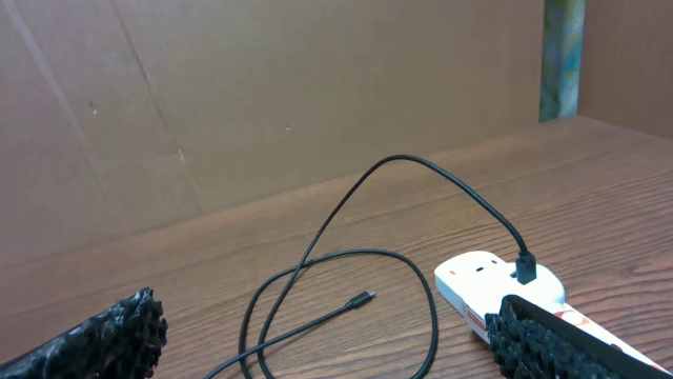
What advance is still needed to bring the fingertips level with the black plug seen at <527, 268>? -> 136 millimetres
My fingers vs the black plug seen at <527, 268>: how far apart, left to right? -> 145 millimetres to the right
